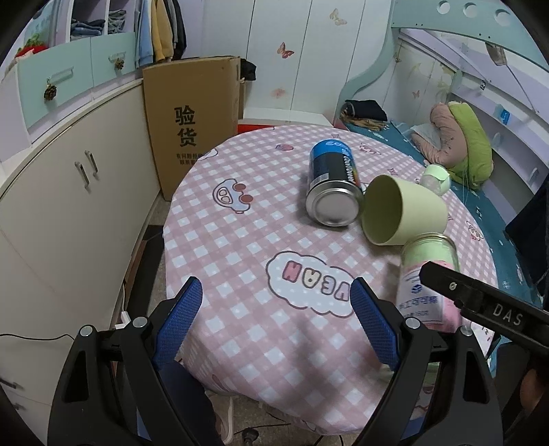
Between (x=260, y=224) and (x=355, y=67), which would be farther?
(x=355, y=67)

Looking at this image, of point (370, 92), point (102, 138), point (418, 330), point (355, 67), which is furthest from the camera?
point (370, 92)

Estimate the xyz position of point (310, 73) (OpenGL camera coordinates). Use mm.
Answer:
(276, 1154, -1318)

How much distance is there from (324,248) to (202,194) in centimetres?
16.5

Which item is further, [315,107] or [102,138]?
[315,107]

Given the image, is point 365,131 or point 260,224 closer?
point 260,224

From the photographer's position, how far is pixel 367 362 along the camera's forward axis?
0.460 feet

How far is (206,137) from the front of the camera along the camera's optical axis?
96.4 cm

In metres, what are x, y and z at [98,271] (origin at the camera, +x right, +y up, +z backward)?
(-0.676, -0.185, -0.594)

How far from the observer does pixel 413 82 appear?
4.134ft

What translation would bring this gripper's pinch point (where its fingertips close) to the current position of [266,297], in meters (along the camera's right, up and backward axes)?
(-0.006, -0.030, -0.047)

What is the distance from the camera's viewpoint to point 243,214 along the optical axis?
24.6 centimetres

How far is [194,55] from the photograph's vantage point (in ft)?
3.559

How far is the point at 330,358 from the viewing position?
0.470 feet

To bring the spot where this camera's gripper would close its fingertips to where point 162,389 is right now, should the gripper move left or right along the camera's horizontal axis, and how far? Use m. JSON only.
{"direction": "left", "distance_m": 0.030}

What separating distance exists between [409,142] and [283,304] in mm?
1793

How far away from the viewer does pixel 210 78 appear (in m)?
0.736

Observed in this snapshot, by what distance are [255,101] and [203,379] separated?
172.2cm

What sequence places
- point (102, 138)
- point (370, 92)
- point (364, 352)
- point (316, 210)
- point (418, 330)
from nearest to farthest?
point (418, 330) < point (364, 352) < point (316, 210) < point (102, 138) < point (370, 92)

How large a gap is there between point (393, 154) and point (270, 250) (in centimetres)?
41.4

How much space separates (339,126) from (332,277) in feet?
5.303

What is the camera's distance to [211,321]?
15.6 cm

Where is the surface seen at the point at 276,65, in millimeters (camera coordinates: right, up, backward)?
(20, 1180, -1260)

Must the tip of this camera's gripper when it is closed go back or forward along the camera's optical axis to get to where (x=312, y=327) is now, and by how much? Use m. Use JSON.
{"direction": "forward", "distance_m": 0.032}

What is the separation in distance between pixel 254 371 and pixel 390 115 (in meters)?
2.084

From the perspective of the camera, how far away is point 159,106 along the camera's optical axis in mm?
801

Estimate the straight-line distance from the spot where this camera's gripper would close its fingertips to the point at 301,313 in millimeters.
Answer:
63
